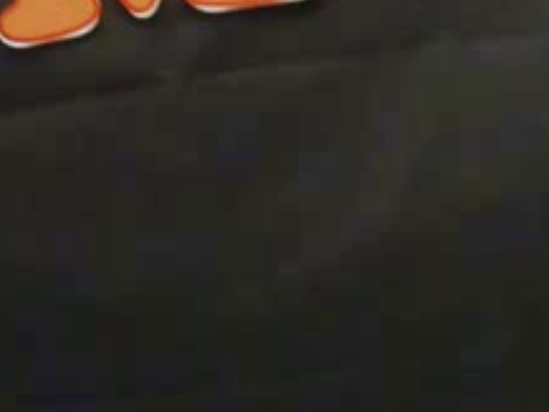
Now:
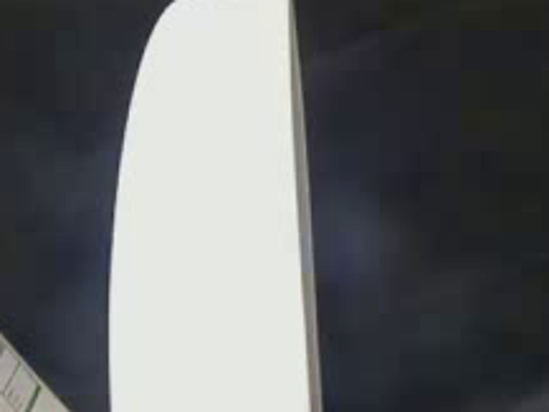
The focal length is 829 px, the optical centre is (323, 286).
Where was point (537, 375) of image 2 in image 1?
out of view
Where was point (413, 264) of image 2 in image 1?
out of view
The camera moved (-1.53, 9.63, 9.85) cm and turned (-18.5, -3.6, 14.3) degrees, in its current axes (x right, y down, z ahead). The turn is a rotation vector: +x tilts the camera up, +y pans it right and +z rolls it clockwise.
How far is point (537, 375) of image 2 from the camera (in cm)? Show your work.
In image 1: out of view, so can't triangulate
Estimated depth ≈ 111.4 cm
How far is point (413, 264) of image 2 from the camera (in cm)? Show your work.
In image 1: out of view, so can't triangulate
Estimated depth ≈ 101.4 cm
